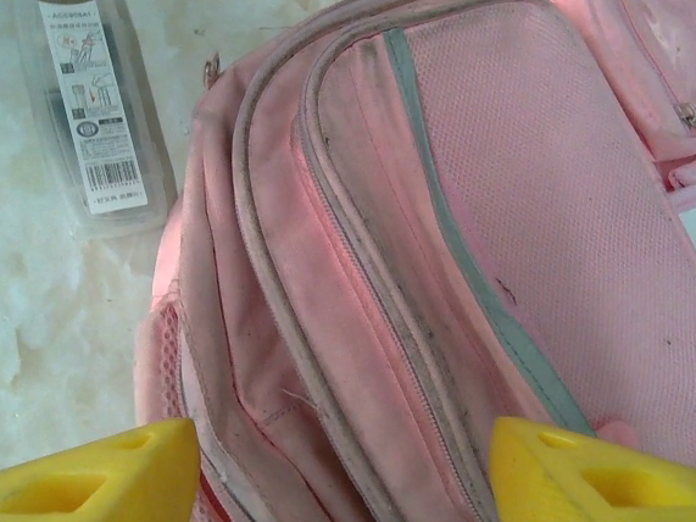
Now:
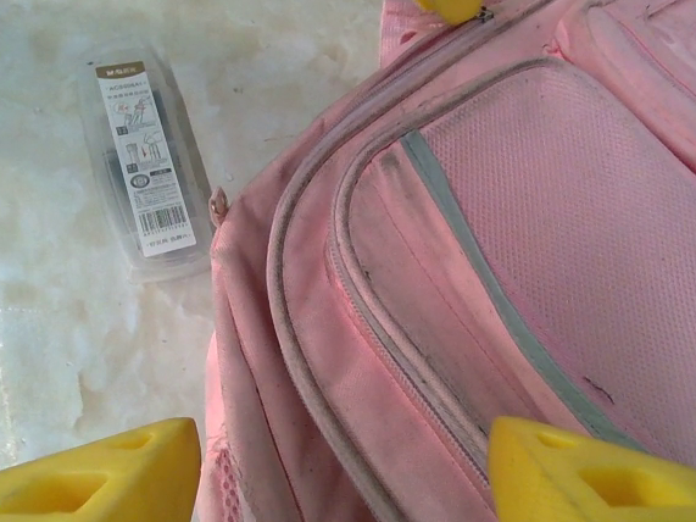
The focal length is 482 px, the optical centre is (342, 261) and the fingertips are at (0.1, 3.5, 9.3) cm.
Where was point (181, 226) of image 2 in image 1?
[131, 183]
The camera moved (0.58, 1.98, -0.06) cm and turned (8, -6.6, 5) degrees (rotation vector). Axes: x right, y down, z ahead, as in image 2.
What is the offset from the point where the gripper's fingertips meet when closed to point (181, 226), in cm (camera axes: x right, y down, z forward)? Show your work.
Same point in image 1: (131, 183)
Lens distortion: small
With the camera's turn undone = (131, 183) rotated by (-8, 6.6, -5) degrees = (193, 268)
Shift in y = 268 - 226 = 42 px
Pixels from centre = 268 - 261 = 7 px
Depth = (focal length * move down - pixels from centre * move ahead) / shift = (482 * 1.98 - 7 * (-0.06)) / 42 = (954.36 - (-0.42)) / 42 = 954.78 / 42 = 22.7 cm
Right of the camera = (x - centre x) * depth / focal length = (181 - 342) * 22.7 / 482 = -7.6 cm
Down from the camera = (y - centre y) * depth / focal length = (226 - 261) * 22.7 / 482 = -1.6 cm
Offset = (right, down, depth) - fingertips = (-7.6, -1.6, 22.7) - (0.1, 3.5, 9.3) = (-7.7, -5.1, 13.4) cm
Would closing now pinch that exact spot? no
